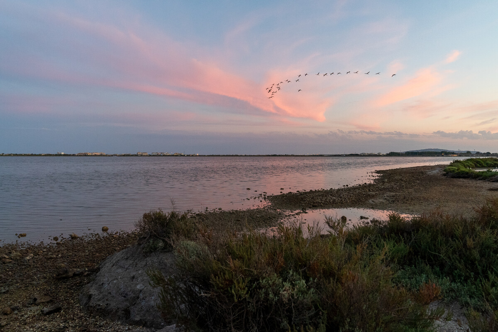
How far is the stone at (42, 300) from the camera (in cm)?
503.1
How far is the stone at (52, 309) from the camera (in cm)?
467.6
